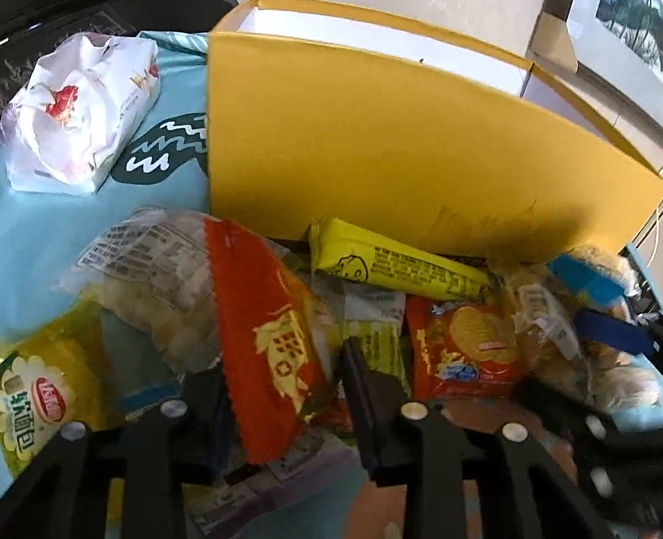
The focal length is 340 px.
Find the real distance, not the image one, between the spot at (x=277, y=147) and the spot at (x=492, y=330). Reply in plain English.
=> Around 13.9 centimetres.
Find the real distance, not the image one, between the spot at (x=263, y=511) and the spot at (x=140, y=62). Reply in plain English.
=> Around 34.0 centimetres.
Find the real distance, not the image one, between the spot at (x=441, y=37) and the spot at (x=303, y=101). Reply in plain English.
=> Around 27.0 centimetres.
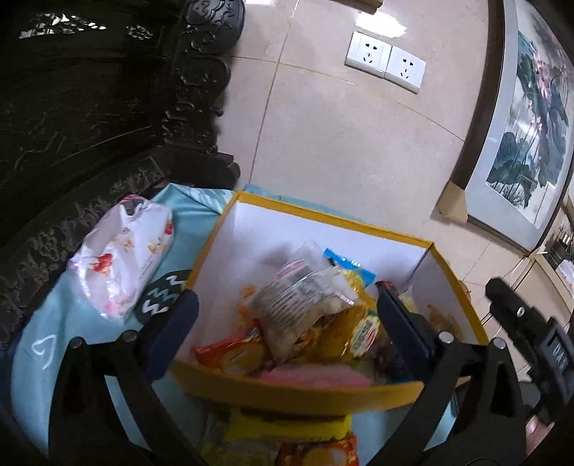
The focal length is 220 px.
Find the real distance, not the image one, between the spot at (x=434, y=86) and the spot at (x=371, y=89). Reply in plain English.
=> Around 16.1 centimetres.
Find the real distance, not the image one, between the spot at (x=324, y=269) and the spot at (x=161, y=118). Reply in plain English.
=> Around 41.8 centimetres.
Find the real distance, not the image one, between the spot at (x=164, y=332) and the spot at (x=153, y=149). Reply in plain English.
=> Around 43.6 centimetres.
